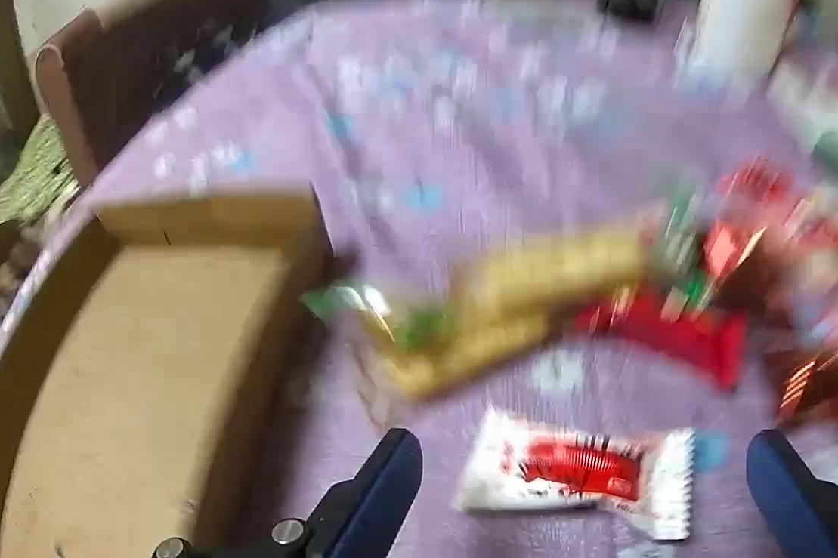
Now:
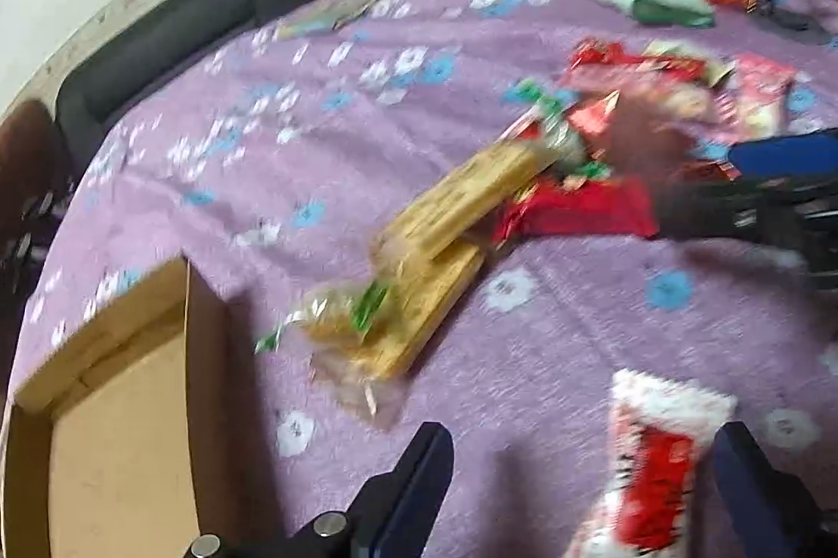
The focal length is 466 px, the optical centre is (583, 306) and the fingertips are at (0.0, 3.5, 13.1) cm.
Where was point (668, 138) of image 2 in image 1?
[784, 299]
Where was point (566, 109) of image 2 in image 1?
[704, 226]
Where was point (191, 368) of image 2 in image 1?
[272, 287]
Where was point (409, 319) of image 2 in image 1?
[453, 352]
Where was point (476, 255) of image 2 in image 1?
[546, 327]
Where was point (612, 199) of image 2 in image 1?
[699, 337]
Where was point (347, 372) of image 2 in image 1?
[375, 367]
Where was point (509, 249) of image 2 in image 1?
[579, 334]
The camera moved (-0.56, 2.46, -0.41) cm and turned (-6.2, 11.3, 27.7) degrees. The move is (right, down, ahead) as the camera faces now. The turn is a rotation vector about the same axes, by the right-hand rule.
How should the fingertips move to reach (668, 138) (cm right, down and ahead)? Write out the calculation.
In image 1: (784, 299)
Lens distortion: too large to triangulate
Depth by eye ≈ 21.3 cm
Right of the camera ≈ 4.1 cm
Down from the camera ≈ -8.1 cm
Offset = (right, down, depth) - fingertips = (4.1, -8.1, 21.3) - (0.0, 3.5, 13.1) = (4.1, -11.6, 8.2) cm
If I closed now, would that point be between the fingertips? no
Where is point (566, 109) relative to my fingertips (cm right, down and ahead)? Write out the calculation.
In image 1: (704, 226)
Lens distortion: too large to triangulate
Depth by eye ≈ 21.7 cm
Right of the camera ≈ -0.8 cm
Down from the camera ≈ -9.8 cm
Offset = (right, down, depth) - fingertips = (-0.8, -9.8, 21.7) - (0.0, 3.5, 13.1) = (-0.8, -13.3, 8.6) cm
If I closed now, would that point be between the fingertips? no
